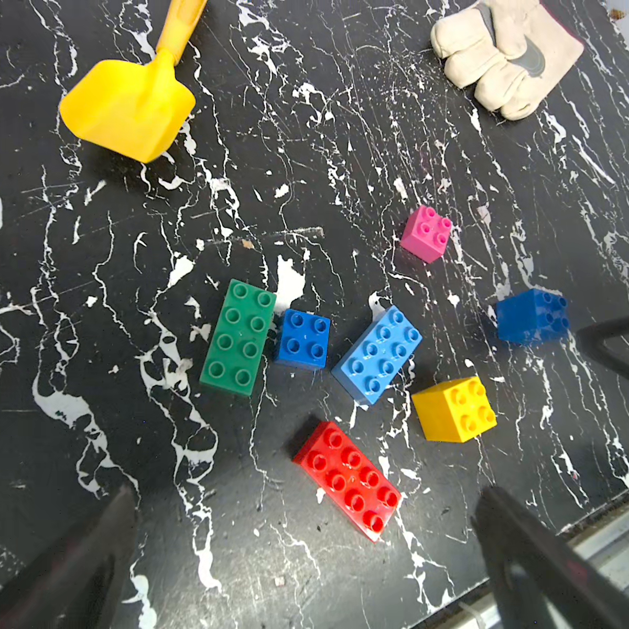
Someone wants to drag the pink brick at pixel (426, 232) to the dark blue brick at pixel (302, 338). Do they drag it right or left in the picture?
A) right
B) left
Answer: B
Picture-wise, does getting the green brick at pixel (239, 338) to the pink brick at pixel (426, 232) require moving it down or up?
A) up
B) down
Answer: A
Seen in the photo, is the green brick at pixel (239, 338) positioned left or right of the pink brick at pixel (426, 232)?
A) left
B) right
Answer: A
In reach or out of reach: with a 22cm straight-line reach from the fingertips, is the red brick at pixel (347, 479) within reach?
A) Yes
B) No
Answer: A
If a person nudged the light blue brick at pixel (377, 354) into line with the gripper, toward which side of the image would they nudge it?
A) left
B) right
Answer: A
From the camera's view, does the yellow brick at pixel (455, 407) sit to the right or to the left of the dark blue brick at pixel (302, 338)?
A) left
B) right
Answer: B
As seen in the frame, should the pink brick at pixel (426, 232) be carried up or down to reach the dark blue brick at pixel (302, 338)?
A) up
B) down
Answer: B
